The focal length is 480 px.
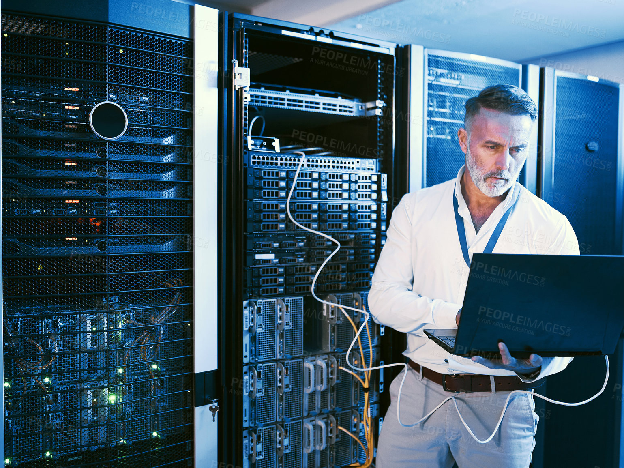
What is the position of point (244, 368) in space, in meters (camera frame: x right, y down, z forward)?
(-0.22, 0.43, 1.54)

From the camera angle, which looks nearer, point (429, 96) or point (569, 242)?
point (569, 242)

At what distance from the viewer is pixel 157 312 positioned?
1449mm

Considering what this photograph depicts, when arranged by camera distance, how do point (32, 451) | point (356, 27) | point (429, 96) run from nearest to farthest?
point (32, 451)
point (429, 96)
point (356, 27)

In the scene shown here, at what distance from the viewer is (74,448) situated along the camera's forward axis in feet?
4.39

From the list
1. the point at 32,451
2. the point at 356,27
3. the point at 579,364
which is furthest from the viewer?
the point at 356,27

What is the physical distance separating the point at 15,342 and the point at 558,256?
4.46 feet

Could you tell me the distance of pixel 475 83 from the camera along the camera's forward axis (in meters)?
1.87

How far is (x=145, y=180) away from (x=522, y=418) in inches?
51.4

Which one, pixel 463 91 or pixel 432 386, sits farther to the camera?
pixel 463 91

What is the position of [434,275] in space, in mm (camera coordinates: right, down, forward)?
(380, 130, 1475)

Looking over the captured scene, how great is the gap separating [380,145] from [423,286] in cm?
59

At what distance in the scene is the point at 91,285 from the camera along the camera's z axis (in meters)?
1.34

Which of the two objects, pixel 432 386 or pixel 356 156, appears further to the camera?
pixel 356 156

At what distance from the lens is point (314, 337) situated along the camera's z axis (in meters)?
1.78

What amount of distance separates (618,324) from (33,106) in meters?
1.55

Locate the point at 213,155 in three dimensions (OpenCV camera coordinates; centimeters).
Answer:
(-30, -24, 146)

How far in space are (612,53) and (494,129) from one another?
84.5 inches

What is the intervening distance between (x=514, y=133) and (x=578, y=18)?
154cm

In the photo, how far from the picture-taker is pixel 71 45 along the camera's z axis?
4.29 feet

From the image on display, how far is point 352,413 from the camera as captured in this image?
174cm

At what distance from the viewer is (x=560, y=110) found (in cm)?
204

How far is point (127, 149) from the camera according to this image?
1.38 metres
